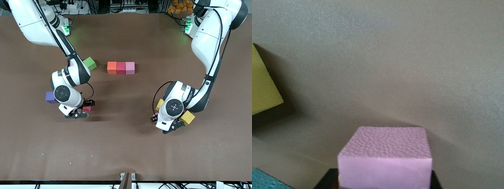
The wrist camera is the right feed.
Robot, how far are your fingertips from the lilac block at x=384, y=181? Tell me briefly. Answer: From the end effector fingertips to the lilac block at x=384, y=181 it is 2.0 in.
